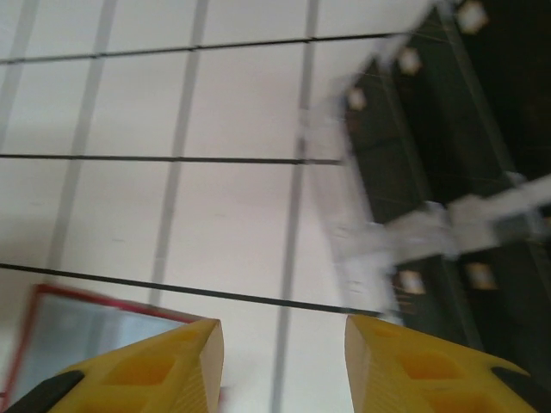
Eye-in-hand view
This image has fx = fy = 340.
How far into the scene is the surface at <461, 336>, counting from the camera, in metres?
0.154 metres
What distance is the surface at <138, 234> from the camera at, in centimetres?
26.8 centimetres
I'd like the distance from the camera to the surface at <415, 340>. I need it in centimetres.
7.3 centimetres
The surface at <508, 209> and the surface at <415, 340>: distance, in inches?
3.7 inches
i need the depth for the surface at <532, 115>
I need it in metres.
0.127 metres
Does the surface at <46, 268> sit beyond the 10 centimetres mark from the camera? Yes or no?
yes
